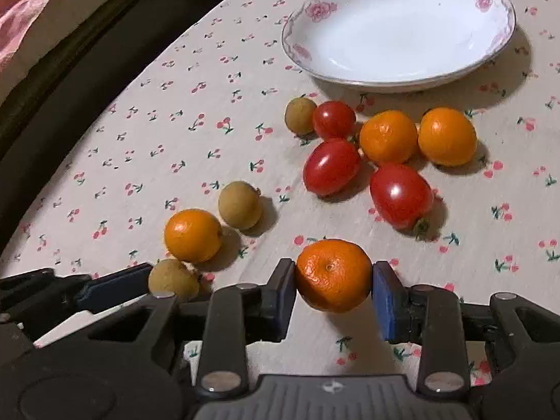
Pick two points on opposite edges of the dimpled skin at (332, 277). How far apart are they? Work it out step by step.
Physical size ≈ 2.8 cm
Opposite edges: (332, 313), (334, 239)
Apparent size = √((334 − 332)² + (313 − 239)²) = 74 px
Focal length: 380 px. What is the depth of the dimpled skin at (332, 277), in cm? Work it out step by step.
Distance from the camera = focal length × physical size / apparent size = 380 × 2.8 / 74 = 14.4 cm
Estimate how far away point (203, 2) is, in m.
0.513
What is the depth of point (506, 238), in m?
0.188
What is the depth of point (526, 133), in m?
0.222
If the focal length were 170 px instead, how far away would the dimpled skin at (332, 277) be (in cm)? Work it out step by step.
Distance from the camera = focal length × physical size / apparent size = 170 × 2.8 / 74 = 6.4 cm
